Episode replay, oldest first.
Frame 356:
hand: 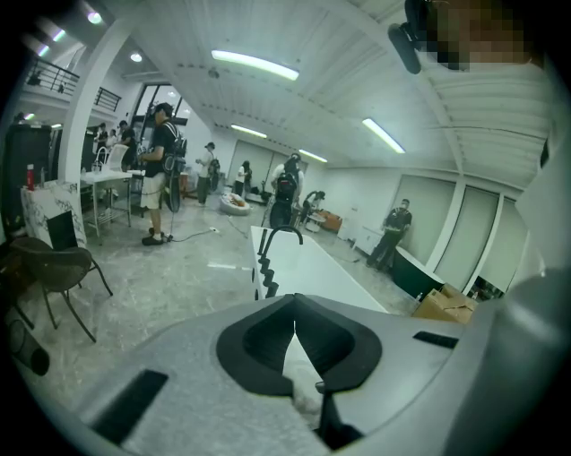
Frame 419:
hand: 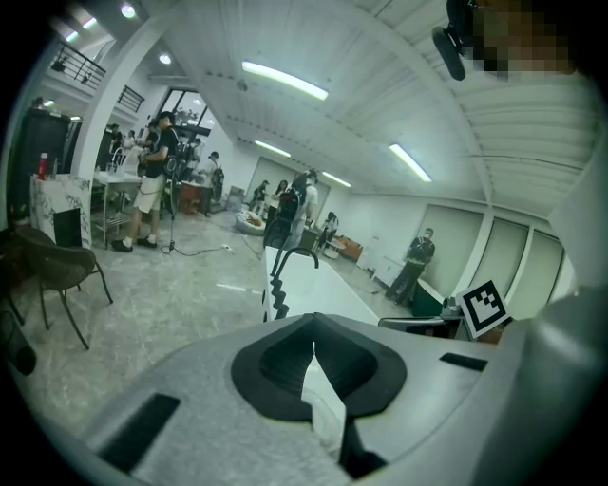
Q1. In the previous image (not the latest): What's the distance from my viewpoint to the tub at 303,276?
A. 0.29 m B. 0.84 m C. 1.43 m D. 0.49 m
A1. C

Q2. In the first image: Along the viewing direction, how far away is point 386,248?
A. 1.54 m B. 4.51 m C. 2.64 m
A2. C

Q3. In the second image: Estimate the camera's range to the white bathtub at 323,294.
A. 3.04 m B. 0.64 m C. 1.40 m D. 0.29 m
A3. C

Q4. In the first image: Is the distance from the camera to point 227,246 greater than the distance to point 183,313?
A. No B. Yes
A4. B

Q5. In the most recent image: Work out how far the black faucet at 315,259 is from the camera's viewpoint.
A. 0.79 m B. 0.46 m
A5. A

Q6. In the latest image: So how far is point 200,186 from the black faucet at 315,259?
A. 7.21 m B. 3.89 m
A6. B

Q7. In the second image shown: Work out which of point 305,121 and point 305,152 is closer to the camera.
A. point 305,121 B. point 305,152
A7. A

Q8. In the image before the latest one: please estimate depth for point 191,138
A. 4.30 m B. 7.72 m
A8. A

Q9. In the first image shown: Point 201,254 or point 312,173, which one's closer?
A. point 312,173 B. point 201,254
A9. B

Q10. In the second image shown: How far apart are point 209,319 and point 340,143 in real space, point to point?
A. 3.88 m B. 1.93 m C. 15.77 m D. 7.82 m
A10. A

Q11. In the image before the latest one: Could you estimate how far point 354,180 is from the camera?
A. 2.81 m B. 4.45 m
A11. B

